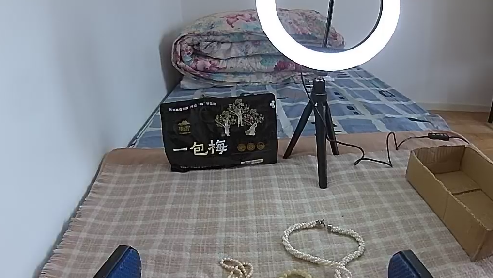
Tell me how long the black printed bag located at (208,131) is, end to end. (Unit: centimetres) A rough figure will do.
23
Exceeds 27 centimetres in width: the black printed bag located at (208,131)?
nope
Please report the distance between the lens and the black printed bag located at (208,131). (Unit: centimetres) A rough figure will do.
59
